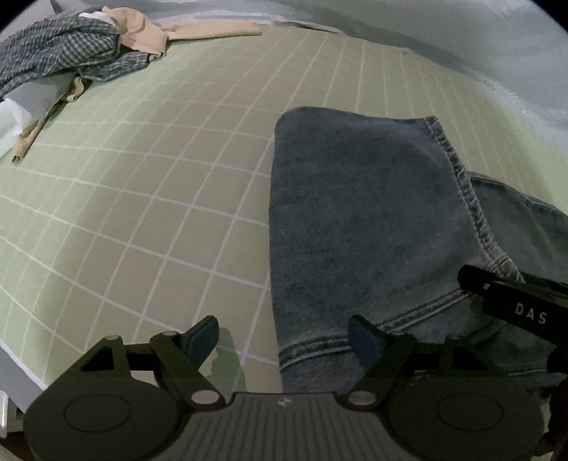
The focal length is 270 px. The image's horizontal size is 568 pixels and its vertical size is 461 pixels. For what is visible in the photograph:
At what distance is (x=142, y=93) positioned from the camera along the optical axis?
27.0cm

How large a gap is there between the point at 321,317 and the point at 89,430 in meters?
0.140

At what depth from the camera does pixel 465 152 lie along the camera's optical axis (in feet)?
0.865

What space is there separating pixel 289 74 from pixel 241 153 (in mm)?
174

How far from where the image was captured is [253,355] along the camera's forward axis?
0.533 feet

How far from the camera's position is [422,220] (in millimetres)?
195

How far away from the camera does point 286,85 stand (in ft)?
0.925

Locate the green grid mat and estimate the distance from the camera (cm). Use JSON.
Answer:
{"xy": [142, 177], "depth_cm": 21.2}

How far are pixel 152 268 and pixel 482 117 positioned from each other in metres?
0.532

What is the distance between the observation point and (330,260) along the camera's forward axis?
7.07 inches

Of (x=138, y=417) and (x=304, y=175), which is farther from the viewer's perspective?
(x=304, y=175)

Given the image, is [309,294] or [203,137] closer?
[309,294]

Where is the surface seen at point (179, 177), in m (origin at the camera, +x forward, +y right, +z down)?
(0.213, -0.090, -0.074)

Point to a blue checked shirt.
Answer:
[63,49]

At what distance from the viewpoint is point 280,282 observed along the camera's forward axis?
0.172 m

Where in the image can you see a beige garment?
(148, 32)

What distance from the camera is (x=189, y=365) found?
0.077m

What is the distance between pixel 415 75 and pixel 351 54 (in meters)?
0.119

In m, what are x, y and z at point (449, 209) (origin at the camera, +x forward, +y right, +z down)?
(0.199, 0.145, -0.047)
